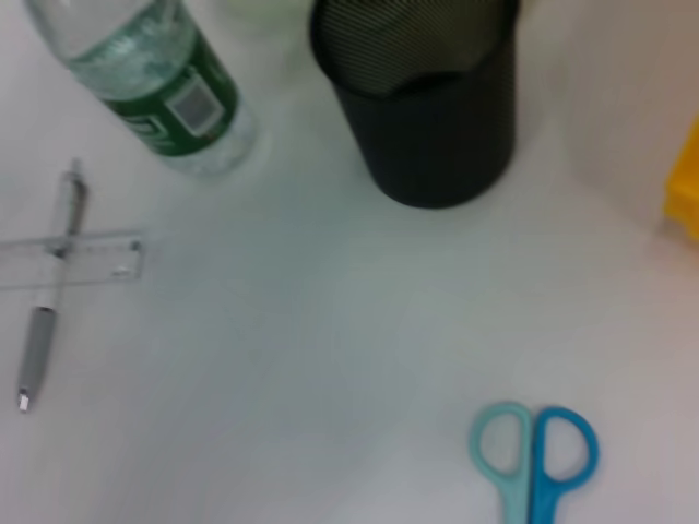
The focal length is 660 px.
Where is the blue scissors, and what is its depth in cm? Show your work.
Location: (528, 507)
Edge pixels: (474, 463), (597, 463)
Size in the image = 597 − 474 = 123 px
Physical size ≈ 5.0 cm
Depth = focal length × physical size ÷ size in the image = 660 × 5.0 ÷ 123 = 26.8 cm
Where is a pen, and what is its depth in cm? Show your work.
Location: (71, 201)
Edge pixels: (25, 411), (78, 164)
Size in the image = √((78 − 25)² + (411 − 164)²) = 253 px
Physical size ≈ 14.7 cm
Depth = focal length × physical size ÷ size in the image = 660 × 14.7 ÷ 253 = 38.3 cm
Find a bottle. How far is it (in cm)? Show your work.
Location: (139, 54)
Edge pixels: (106, 105), (194, 22)
Size in the image = √((194 − 106)² + (105 − 22)²) = 121 px
Physical size ≈ 5.6 cm
Depth = focal length × physical size ÷ size in the image = 660 × 5.6 ÷ 121 = 30.5 cm
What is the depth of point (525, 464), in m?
0.282
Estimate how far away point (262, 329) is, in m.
0.335
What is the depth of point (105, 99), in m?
0.308
